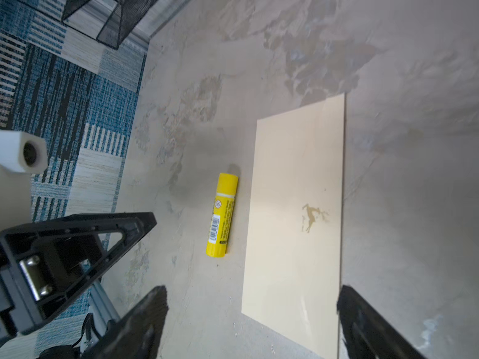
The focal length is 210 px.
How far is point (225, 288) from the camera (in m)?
0.265
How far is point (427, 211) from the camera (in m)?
0.146
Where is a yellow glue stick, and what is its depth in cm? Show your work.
Position in the image: (223, 214)
Edges: (215, 257), (229, 174)
Size in pixels = sqrt((229 - 215)^2 + (257 - 174)^2) = 84 px
Actual size ≈ 10.0 cm
Distance = focal length * actual size / size in pixels = 210 * 10.0 / 84 = 25.0 cm
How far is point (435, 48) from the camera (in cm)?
15.8
